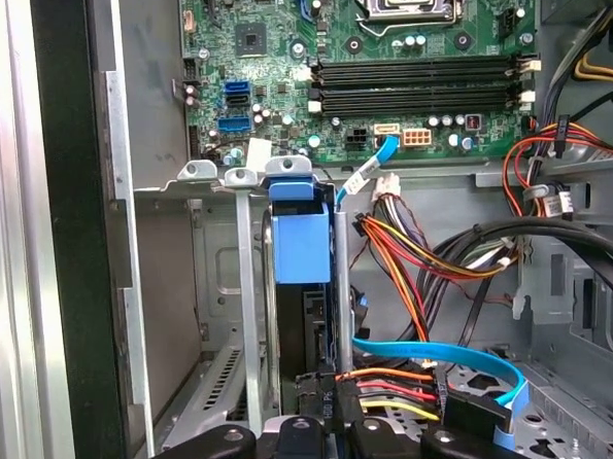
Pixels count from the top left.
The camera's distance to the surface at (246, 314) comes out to 16.5 cm.
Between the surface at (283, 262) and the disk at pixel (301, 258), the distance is 0.7 cm.
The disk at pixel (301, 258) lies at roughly 16.0 cm from the camera.
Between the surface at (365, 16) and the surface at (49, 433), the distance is 41.8 cm.
